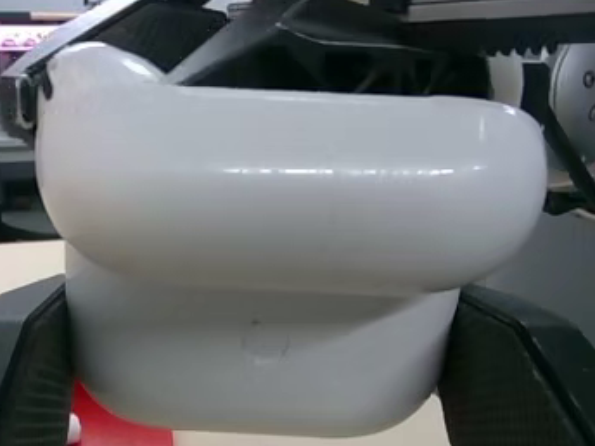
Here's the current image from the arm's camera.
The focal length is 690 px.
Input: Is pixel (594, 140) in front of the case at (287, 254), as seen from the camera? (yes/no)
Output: no
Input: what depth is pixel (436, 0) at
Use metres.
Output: 0.137
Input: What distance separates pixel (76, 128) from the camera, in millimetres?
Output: 66
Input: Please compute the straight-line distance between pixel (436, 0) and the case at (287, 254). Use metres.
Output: 0.085
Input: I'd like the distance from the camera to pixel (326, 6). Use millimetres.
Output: 117
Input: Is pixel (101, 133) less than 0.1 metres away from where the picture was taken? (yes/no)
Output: yes
